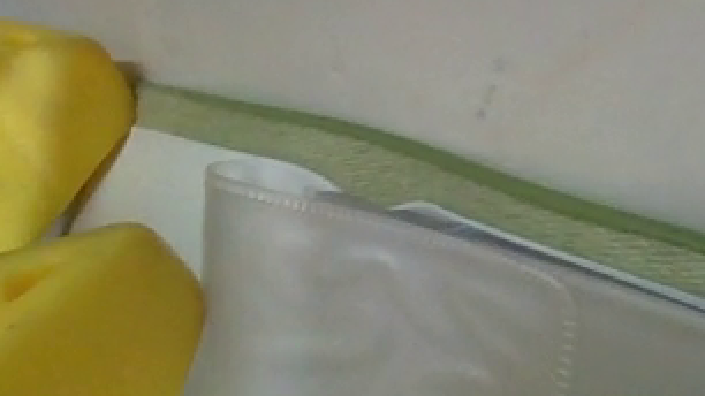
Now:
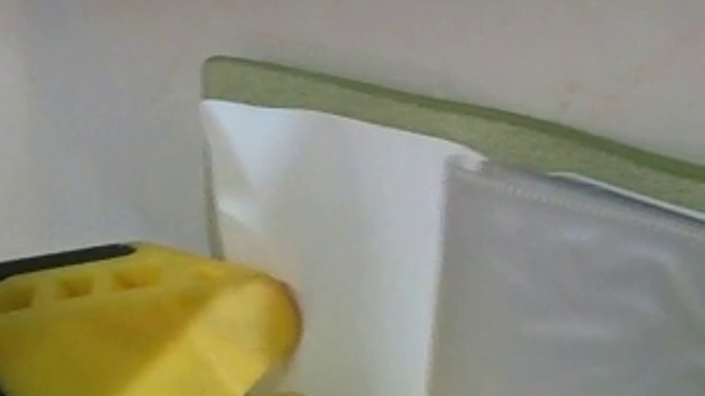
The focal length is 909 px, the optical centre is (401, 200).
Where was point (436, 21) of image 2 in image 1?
out of view
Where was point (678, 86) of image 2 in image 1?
[644, 61]
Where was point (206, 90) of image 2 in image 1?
hidden
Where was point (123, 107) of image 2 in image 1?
out of view
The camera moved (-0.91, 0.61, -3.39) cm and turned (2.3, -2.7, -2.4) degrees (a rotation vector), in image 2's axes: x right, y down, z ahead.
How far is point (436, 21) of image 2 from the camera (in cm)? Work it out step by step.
Same point in image 1: out of view, so can't triangulate
Depth by eye ≈ 14.4 cm
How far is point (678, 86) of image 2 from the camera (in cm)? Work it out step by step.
Same point in image 1: (644, 61)
Lens distortion: small
Without the rotation = (644, 61) rotated by (-2.3, 2.7, 2.4) degrees = (694, 108)
Parallax in y = 108 - 86 = 22 px
Pixels from centre = 108 - 200 = -92 px
Depth = (focal length × move down - pixels from centre × move ahead) / parallax = (909 × 0.61 - (-92) × (-3.39)) / 22 = (554.49 - 311.88) / 22 = 242.61 / 22 = 11.0 cm
